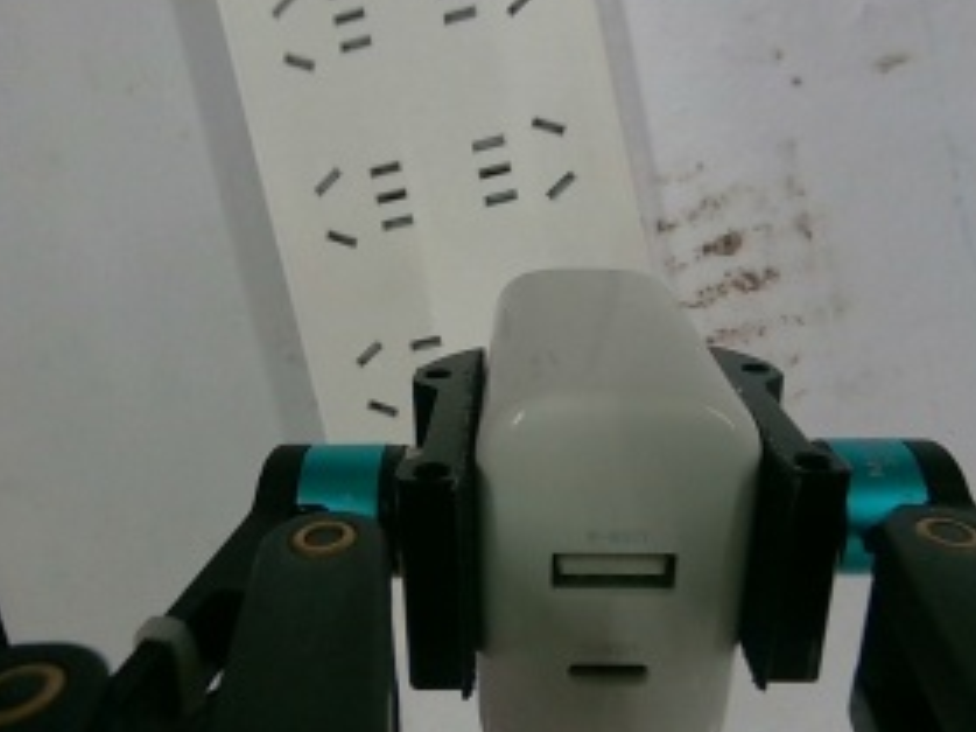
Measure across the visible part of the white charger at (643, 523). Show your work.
Actual size ~ 2.9 cm
Endpoints: (479, 522), (749, 525)
Size in pixels = sqrt((749 - 479)**2 + (525 - 522)**2) = 270 px
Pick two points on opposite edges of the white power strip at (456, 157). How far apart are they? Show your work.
Actual size ~ 8.6 cm
Endpoints: (268, 203), (621, 118)
Size in pixels = sqrt((621 - 268)**2 + (203 - 118)**2) = 363 px
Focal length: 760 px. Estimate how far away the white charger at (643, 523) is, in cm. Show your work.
Distance from the camera = focal length * actual size / size in pixels = 760 * 2.9 / 270 = 8.2 cm
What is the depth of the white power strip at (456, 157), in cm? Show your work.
Distance from the camera = focal length * actual size / size in pixels = 760 * 8.6 / 363 = 18.0 cm
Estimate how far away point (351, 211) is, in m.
0.181
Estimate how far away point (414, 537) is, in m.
0.077
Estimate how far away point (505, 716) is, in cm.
8.9
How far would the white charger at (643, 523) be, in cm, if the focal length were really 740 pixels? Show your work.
Distance from the camera = focal length * actual size / size in pixels = 740 * 2.9 / 270 = 7.9 cm
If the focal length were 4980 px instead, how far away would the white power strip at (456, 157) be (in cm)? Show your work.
Distance from the camera = focal length * actual size / size in pixels = 4980 * 8.6 / 363 = 118.0 cm
